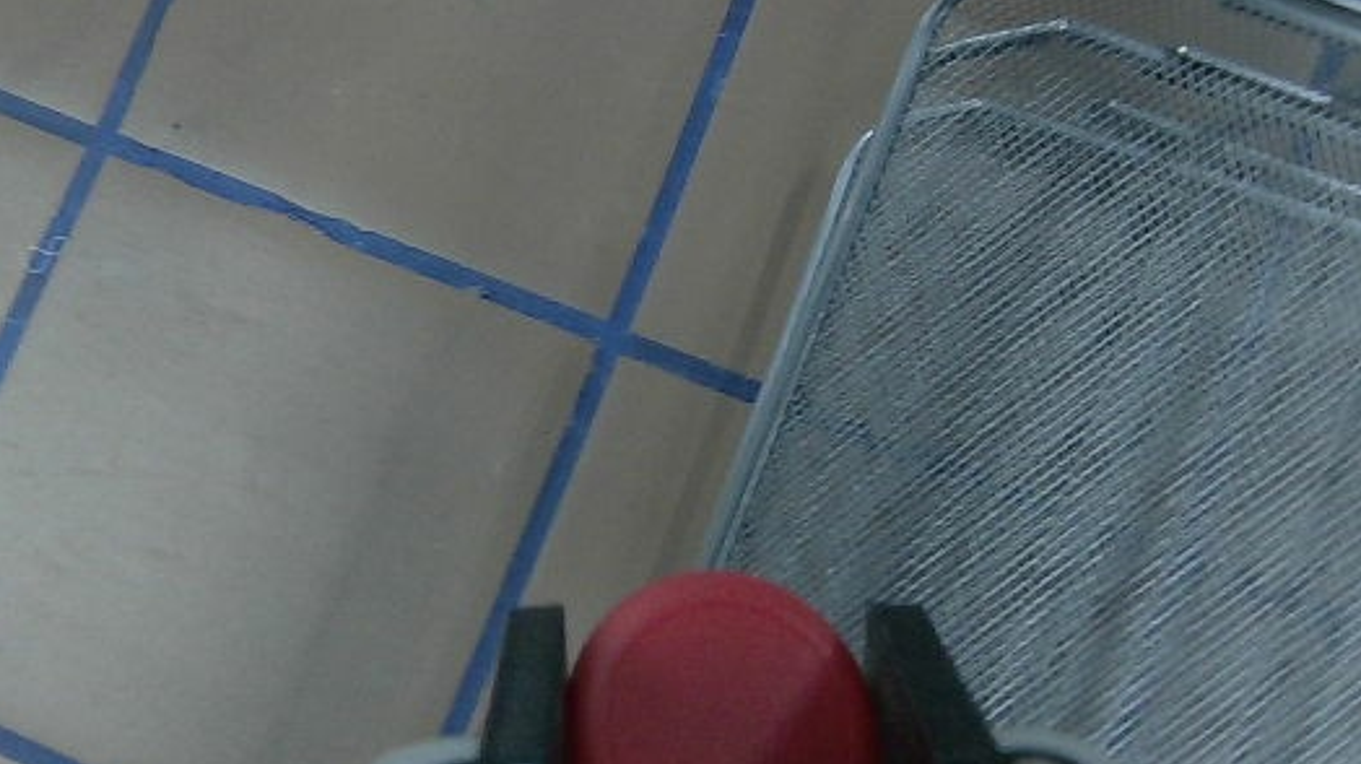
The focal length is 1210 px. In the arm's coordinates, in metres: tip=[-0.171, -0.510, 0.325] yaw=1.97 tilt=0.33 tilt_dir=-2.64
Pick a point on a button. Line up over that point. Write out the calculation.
Button: at (718, 734)
Spot straight below the gripper: (714, 679)
Gap right in the image ≈ 0.000 m
Gap up in the image ≈ -0.003 m
Image right, in the arm's axes = (cos(yaw), sin(yaw)) = (cos(1.97), sin(1.97)) = (-0.389, 0.921)
Image up, in the arm's axes = (-sin(yaw), cos(yaw)) = (-0.921, -0.389)
Move = gap right * image right + gap up * image up = 0.000 * (-0.389, 0.921) + (-0.003) * (-0.921, -0.389) = (0.003, 0.001) m
Target = tip + move = (-0.171, -0.510) + (0.003, 0.001) = (-0.168, -0.509) m
Length of the move = sqrt(0.003^2 + 0.001^2) = 0.003 m
Lined up to begin with (within 0.02 m)? 0.003 < 0.02, so yes
